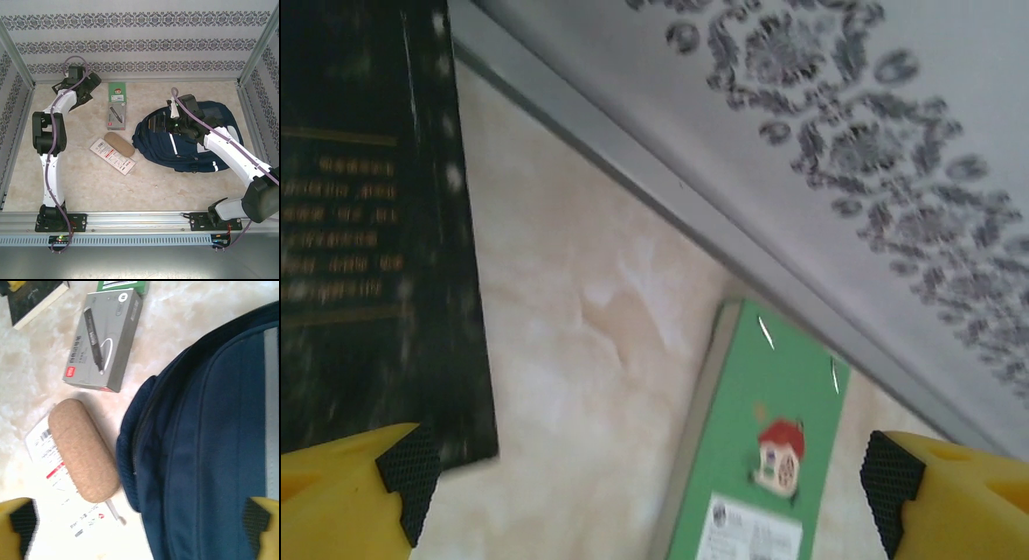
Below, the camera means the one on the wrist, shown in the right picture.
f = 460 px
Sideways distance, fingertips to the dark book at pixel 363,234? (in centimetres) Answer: Something like 8.5 centimetres to the left.
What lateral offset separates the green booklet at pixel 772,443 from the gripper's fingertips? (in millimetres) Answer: I'd say 58 millimetres to the right.
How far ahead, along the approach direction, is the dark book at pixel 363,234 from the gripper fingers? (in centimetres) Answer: About 5.8 centimetres.
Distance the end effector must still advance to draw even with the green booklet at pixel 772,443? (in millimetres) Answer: It's 93 millimetres.
